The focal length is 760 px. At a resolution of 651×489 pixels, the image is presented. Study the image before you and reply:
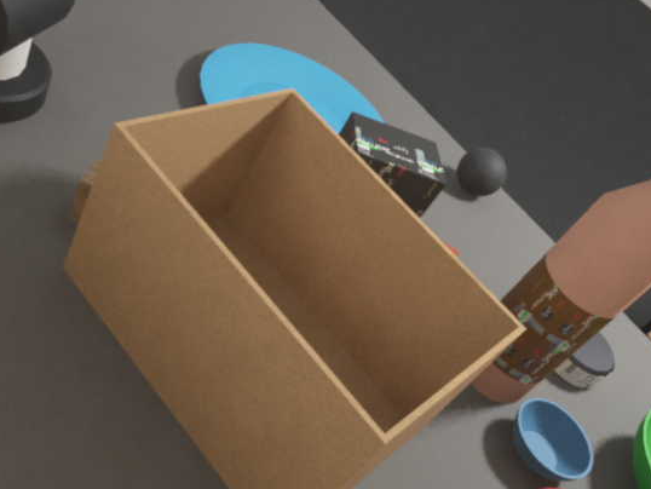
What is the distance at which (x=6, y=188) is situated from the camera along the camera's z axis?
2.286 ft

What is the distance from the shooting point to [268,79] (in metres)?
1.014

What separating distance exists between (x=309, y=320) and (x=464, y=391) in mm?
181

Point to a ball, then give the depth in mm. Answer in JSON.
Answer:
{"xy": [480, 172], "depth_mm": 1016}

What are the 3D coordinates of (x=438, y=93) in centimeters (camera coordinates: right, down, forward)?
(39.3, -52.4, 265.6)

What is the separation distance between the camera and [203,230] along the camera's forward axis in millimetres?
529

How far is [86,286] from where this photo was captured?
65.0 cm

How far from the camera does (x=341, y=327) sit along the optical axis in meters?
0.745

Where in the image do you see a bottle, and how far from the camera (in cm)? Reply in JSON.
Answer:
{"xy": [595, 275], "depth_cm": 68.4}

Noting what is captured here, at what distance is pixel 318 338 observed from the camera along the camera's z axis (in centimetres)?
74.5

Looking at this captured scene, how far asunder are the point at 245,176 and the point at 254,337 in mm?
274

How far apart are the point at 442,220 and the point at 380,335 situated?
12.22 inches

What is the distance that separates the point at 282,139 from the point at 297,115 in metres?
0.032

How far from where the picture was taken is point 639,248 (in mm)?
656

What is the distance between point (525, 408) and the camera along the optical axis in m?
0.781

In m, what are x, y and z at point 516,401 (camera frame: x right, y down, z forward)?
(0.202, 0.166, 0.813)
